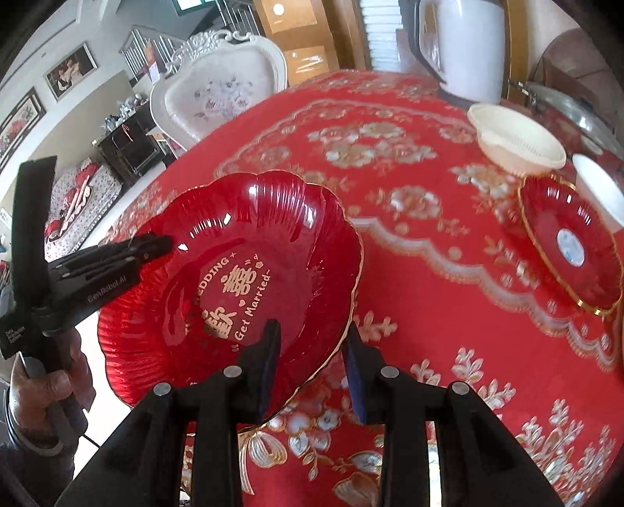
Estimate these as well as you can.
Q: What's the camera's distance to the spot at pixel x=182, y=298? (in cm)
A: 19
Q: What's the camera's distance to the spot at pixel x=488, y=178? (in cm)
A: 20
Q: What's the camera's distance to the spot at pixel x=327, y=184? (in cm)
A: 24
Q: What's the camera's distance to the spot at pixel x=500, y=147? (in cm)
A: 17
